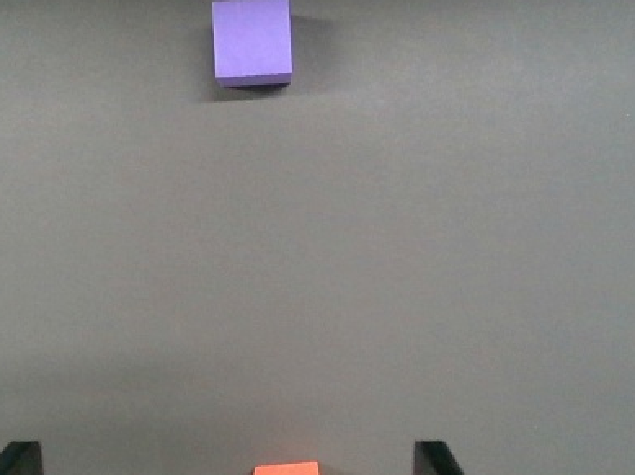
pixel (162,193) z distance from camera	565 millimeters.
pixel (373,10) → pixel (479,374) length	343 millimeters.
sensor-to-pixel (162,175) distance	564 millimeters.
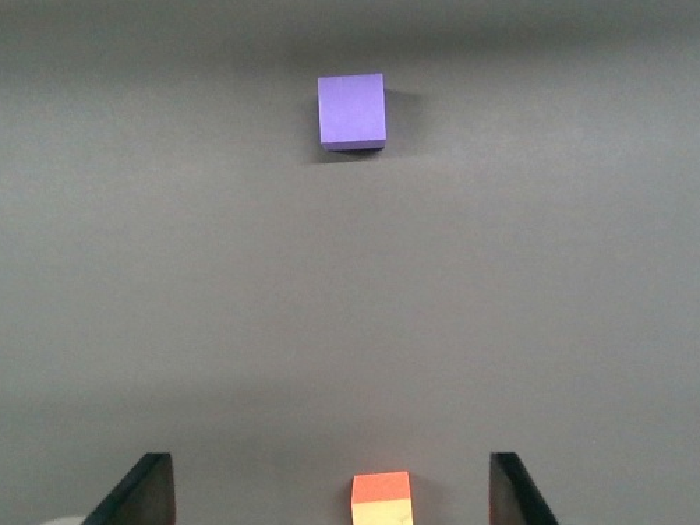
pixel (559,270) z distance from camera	565 millimeters.
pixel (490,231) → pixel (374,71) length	204 millimeters.
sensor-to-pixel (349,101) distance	508 millimeters.
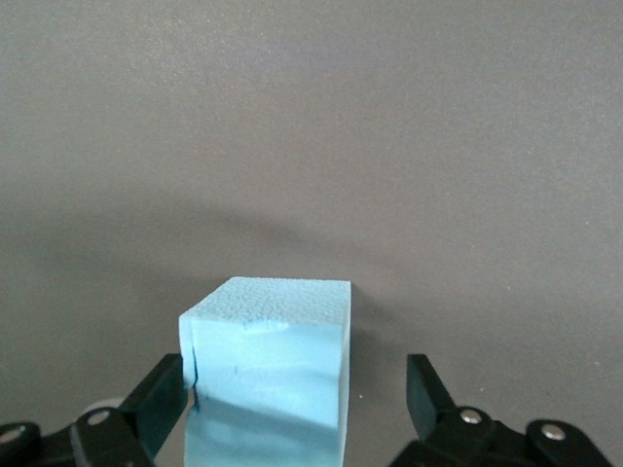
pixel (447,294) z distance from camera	178 millimeters.
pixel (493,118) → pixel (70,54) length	199 millimeters.
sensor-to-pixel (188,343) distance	131 millimeters.
